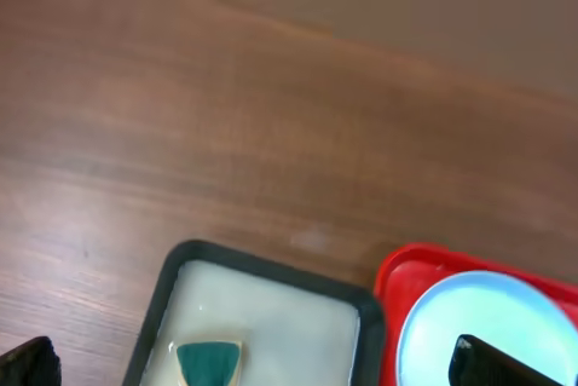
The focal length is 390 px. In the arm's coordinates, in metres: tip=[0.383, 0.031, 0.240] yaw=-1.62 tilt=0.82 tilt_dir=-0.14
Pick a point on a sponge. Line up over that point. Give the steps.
Sponge: pixel (207, 381)
Where the gripper would land: (225, 362)
Offset right in the image ≈ -0.013 m
Offset up in the image ≈ -0.014 m
Image right, in the arm's axes = (cos(yaw), sin(yaw)) = (cos(-1.62), sin(-1.62)) = (-0.049, -0.999)
Image up, in the arm's axes = (-sin(yaw), cos(yaw)) = (0.999, -0.049)
Move = offset right · image right + offset up · image up = -0.013 · (-0.049, -0.999) + (-0.014) · (0.999, -0.049) = (-0.013, 0.014) m
Target = tip + move = (0.383, 0.031) + (-0.013, 0.014) = (0.370, 0.045) m
Length of the move = √((-0.013)² + 0.014²) = 0.019 m
Lined up to begin with (within 0.02 m)? 0.019 < 0.02, so yes
